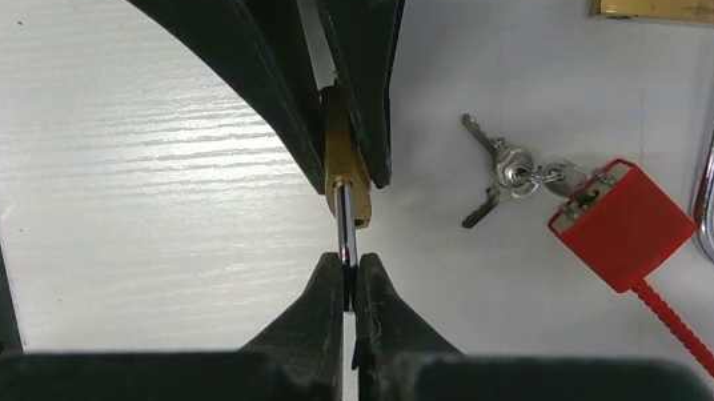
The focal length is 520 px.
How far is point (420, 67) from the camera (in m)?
0.178
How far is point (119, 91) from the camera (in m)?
0.186
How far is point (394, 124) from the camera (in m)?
0.182
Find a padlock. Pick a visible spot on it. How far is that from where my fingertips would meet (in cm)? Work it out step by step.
Where the fingertips would meet: pixel (352, 265), depth ≈ 14.9 cm
Padlock: pixel (621, 224), depth ≈ 16.5 cm
Ahead = object depth - fingertip depth = 16.5 - 14.9 = 1.6 cm
Right of the fingertips ≈ 8.6 cm
Down from the fingertips ≈ -1.1 cm
Straight-line distance = √(ahead² + right² + down²) = √(1.6² + 8.6² + (-1.1)²) = 8.8 cm
